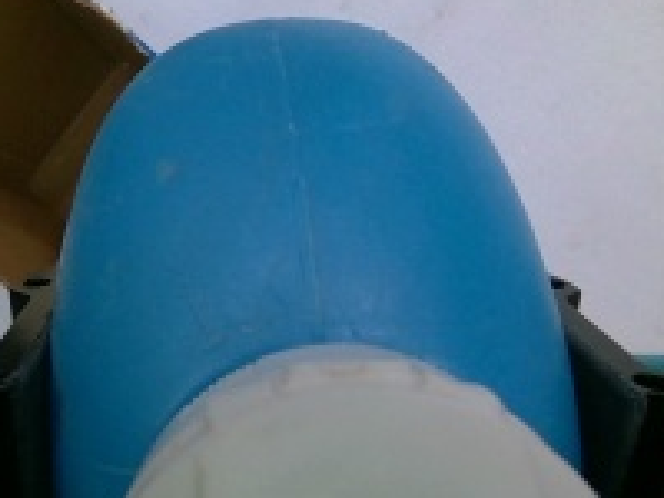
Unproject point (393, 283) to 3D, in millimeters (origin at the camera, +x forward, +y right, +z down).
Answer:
(81, 6, 4)

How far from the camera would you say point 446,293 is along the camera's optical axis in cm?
8.3

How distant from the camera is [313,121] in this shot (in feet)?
0.295

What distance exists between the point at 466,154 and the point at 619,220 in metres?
0.340

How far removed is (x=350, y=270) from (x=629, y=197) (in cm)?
36.5

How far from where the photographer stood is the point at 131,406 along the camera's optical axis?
0.249 feet

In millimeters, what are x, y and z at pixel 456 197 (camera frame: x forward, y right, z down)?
(91, 15, -6)

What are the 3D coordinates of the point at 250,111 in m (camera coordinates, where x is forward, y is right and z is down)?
(0.090, -0.010, -0.017)

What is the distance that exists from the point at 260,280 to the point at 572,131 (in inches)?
14.38

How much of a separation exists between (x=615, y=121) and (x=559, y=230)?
64 millimetres

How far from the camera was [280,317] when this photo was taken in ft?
0.251

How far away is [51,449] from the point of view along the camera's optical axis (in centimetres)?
8.3

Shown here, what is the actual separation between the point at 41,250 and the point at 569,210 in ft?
0.904

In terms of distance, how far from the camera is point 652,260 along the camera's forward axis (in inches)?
16.13

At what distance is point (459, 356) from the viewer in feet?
0.265

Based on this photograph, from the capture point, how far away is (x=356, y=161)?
0.088 m

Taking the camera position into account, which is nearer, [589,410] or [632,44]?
[589,410]

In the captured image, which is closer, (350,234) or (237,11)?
(350,234)

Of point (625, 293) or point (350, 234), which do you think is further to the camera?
point (625, 293)

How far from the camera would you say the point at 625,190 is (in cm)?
41.1

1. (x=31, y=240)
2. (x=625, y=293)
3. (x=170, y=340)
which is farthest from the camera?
(x=625, y=293)

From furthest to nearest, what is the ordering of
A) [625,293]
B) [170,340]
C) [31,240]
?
1. [625,293]
2. [31,240]
3. [170,340]

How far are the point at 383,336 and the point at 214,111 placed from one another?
0.036 metres
